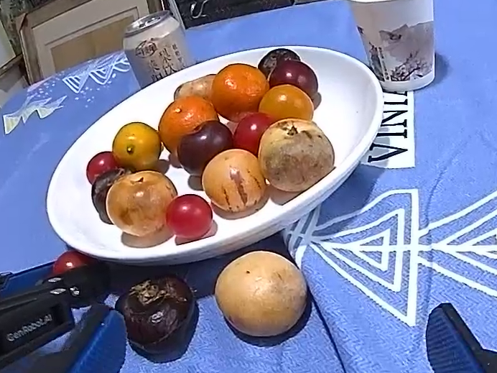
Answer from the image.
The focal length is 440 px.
Would a student be correct in claiming the camera is closer to the large tan round fruit seen at (261, 290) than to the paper cup?
yes
Is the horizontal gap from the dark brown fruit seen at (157, 306) to the right edge bigger than half the image width?
yes
Moving a pointer leftward across the image, is the dark brown fruit seen at (157, 306) reached after the large tan round fruit seen at (261, 290)?
yes
Tap the large tan round fruit seen at (261, 290) on its left side, camera view. Does the large tan round fruit seen at (261, 290) end up closer or farther, relative to the paper cup?
closer
